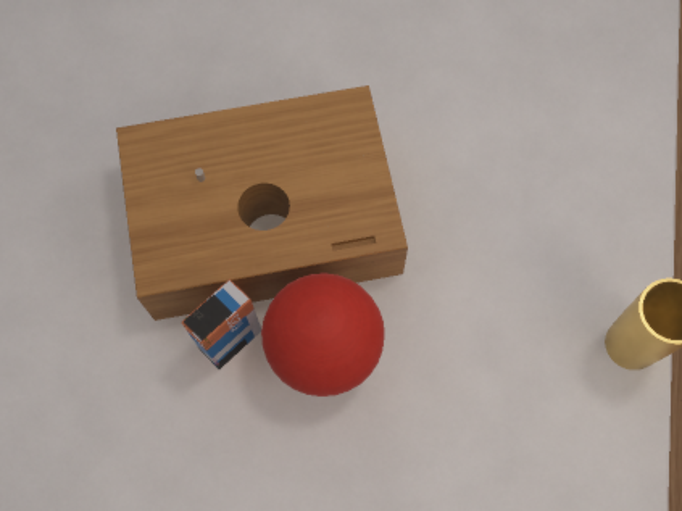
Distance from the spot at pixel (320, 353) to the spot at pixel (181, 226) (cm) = 10.3
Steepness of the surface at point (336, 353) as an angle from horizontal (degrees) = 36
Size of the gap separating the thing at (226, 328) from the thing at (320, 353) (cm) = 0.5
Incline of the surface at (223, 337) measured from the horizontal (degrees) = 90
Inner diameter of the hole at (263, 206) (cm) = 2.7
